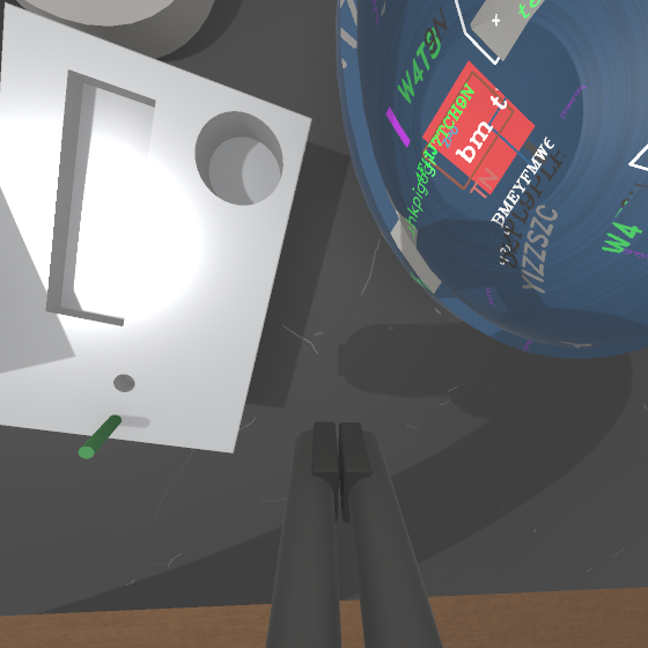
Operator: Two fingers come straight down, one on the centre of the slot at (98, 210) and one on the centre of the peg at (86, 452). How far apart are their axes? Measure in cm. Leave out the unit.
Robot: 8.3
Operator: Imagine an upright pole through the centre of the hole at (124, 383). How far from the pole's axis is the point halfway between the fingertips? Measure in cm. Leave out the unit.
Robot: 7.7
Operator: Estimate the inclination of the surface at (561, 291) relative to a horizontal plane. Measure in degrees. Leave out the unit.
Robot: 52
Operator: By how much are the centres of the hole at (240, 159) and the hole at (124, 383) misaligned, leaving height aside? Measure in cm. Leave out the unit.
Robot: 10.0
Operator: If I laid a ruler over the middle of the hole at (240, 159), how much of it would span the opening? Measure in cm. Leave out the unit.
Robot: 3.2
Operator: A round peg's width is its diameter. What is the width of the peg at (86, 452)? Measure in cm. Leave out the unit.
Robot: 0.5
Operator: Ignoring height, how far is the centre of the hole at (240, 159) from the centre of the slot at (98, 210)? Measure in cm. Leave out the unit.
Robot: 5.4
